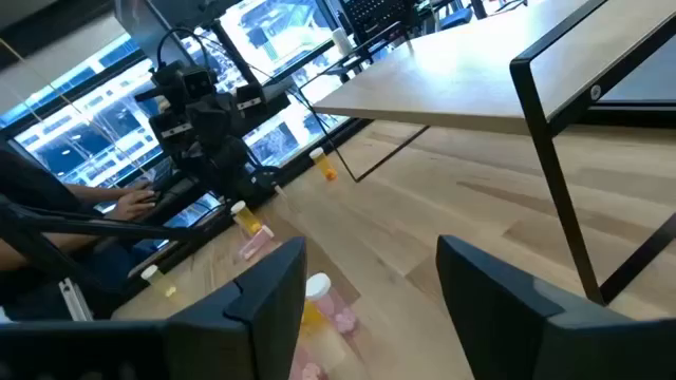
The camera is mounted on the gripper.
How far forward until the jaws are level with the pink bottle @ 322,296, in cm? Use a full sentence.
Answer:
To be level with the pink bottle @ 322,296, the gripper must still advance 15.1 centimetres.
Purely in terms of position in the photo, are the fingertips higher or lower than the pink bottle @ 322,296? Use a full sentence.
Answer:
In the photo, the fingertips appear higher than the pink bottle @ 322,296.
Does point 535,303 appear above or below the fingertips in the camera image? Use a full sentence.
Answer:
Point 535,303 appears below the fingertips in the camera image.
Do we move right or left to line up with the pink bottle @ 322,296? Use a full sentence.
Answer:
For alignment with the pink bottle @ 322,296, the direction of travel is left.
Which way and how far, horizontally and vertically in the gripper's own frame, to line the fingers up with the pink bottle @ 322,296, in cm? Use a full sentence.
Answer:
The sideways and vertical offset from the gripper's axis to the pink bottle @ 322,296 is 3.1 centimetres to the left and 13.5 centimetres down.
